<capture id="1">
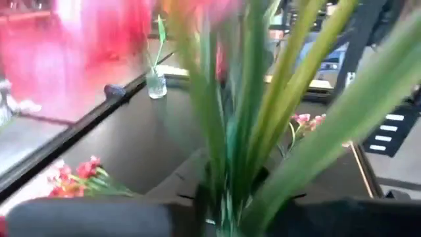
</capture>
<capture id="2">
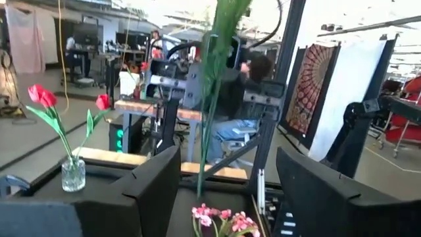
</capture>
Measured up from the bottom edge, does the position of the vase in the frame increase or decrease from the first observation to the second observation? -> decrease
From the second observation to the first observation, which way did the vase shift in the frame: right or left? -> right
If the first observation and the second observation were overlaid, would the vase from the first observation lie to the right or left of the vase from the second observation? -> right
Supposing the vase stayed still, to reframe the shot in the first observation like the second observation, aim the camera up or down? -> up
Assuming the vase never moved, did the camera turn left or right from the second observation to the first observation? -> left
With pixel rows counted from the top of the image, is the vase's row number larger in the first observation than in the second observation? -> no
